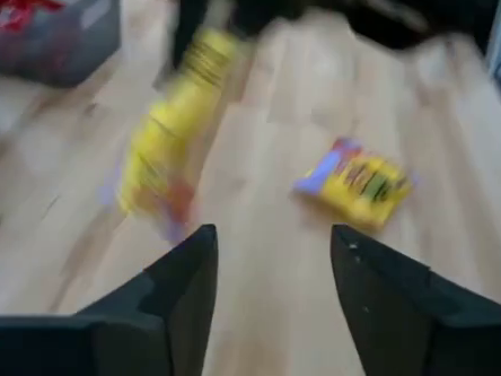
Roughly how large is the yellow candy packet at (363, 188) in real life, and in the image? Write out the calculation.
True span ≈ 6.9 cm
Edge pixels: (320, 162), (395, 207)
Span in pixels = √((395 - 320)² + (207 - 162)²) = 87 px
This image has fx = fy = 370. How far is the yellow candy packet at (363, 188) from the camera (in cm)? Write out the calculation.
Distance = focal length · true span / span in pixels = 370 · 6.9 / 87 = 29.3 cm
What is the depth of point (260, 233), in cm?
27.4
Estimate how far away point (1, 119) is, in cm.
33.3
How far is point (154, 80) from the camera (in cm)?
39.7
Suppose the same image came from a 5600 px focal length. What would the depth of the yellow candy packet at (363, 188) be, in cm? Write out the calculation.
Distance = focal length · true span / span in pixels = 5600 · 6.9 / 87 = 444.1 cm
